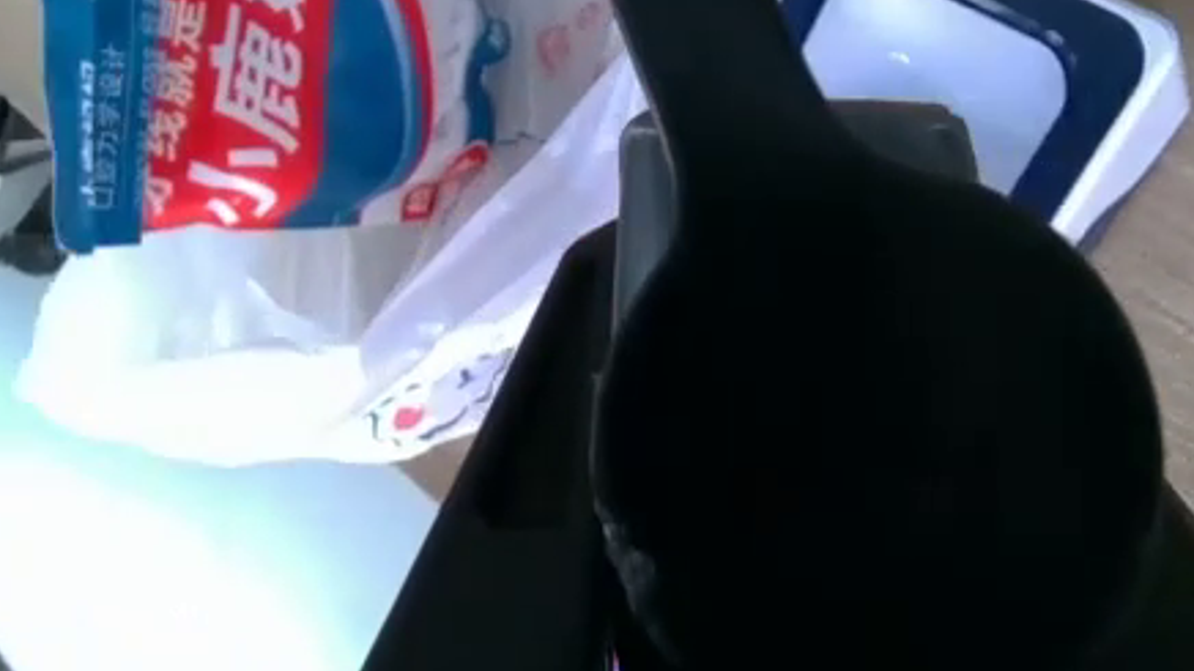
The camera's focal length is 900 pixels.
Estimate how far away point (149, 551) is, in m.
1.538
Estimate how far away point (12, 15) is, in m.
0.498
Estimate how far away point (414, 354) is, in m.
0.262
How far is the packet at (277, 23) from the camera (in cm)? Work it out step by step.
Physical span: about 14.2 cm
Edges: (46, 32), (489, 16)
Span in the image = sqrt((489 - 46)^2 + (32 - 16)^2) = 443 px
Distance from the camera = focal length * physical span / span in the image = 900 * 14.2 / 443 = 28.8 cm
